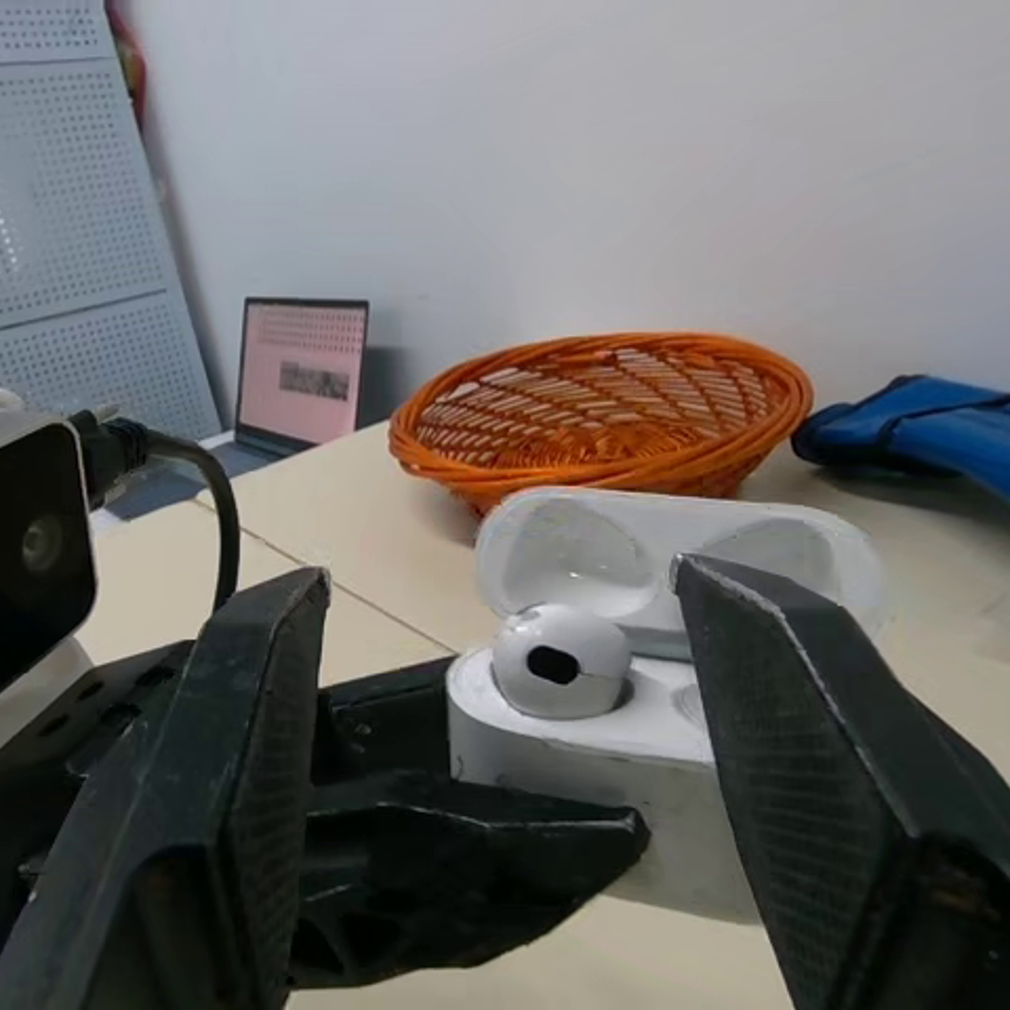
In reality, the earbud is 1.8 cm wide.
